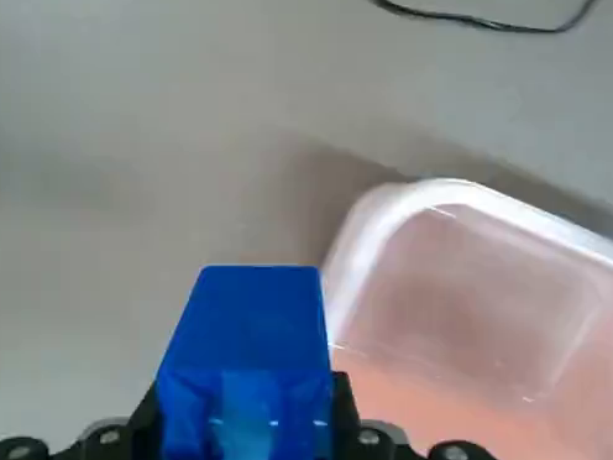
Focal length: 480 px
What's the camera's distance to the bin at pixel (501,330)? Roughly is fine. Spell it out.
fifty-one centimetres
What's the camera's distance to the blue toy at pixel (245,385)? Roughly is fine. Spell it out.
twelve centimetres
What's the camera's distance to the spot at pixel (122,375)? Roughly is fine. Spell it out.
forty-seven centimetres
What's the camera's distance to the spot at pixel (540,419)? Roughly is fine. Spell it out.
fifty-two centimetres
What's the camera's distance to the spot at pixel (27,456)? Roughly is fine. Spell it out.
ten centimetres
